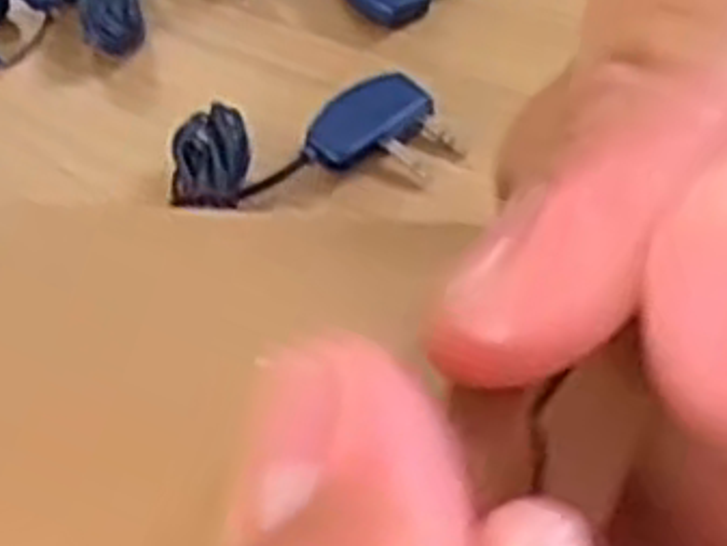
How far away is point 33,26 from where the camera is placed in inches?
15.47

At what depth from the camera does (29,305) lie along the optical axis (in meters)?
0.340

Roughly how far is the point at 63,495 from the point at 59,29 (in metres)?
0.147

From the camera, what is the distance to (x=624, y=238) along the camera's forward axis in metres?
0.085

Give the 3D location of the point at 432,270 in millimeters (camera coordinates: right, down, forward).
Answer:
(17, -1, 329)

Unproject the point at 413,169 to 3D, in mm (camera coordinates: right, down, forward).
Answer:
(13, -27, 344)

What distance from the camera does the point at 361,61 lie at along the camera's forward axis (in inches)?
14.60

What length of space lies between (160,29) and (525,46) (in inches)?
4.10

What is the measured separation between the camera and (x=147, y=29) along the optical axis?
38.9 centimetres

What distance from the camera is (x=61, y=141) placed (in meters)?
0.366

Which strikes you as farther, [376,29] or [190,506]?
[376,29]

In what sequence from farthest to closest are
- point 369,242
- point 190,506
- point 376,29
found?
point 376,29 > point 369,242 > point 190,506

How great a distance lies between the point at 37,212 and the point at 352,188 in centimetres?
8.3

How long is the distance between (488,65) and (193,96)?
0.266 feet

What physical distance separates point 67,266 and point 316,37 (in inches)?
3.73

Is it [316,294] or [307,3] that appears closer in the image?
[316,294]

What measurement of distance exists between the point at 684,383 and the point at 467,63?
0.958 feet

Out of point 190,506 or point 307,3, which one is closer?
point 190,506

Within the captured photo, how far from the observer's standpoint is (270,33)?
38.2 cm

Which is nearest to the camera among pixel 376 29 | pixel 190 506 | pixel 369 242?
pixel 190 506

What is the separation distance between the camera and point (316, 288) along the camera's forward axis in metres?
0.327

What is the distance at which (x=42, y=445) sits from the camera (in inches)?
12.49

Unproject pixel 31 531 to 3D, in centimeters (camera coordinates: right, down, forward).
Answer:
(-7.3, 5.8, 30.4)
